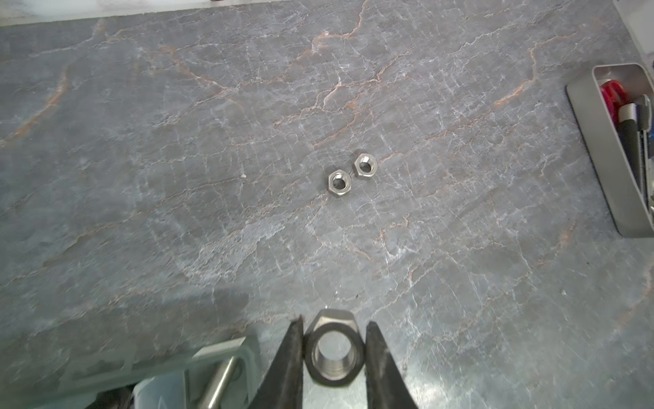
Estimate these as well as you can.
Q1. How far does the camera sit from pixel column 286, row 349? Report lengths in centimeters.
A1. ~7.5 cm

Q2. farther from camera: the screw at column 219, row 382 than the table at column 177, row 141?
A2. no

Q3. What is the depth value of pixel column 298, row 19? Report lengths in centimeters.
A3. ~27.8 cm

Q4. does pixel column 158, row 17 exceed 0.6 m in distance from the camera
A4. no

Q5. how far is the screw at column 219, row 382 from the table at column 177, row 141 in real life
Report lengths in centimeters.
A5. ~20.8 cm

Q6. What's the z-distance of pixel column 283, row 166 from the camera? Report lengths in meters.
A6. ~0.240 m

